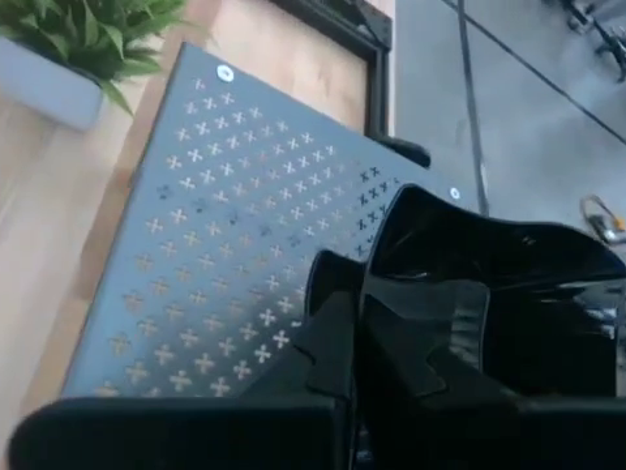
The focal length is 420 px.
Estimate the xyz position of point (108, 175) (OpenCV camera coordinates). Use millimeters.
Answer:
(-150, -44, 310)

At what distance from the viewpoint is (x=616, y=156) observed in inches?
138.27

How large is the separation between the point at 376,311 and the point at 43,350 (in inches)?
9.39

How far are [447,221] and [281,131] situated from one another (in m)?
0.125

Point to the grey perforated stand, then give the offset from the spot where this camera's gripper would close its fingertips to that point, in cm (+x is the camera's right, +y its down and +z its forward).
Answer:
[232,248], offset (-4.5, -1.3, 7.8)

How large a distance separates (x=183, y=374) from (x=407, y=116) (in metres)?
2.180

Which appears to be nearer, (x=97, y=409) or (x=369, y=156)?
(x=97, y=409)

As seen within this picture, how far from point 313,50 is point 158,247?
0.398m

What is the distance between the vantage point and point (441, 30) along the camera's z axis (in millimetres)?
2736

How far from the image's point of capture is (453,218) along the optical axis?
13.0cm

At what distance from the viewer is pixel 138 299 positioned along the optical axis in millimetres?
158

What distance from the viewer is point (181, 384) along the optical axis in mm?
155

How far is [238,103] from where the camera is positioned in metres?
0.219

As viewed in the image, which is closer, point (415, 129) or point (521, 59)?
point (415, 129)

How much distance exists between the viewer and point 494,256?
137mm

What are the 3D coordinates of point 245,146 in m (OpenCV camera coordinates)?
(-0.033, -0.044, 0.211)

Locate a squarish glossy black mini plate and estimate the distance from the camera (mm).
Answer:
(507, 287), 141 mm

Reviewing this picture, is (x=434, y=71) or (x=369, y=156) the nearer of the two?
(x=369, y=156)

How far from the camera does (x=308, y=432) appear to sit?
0.116 ft
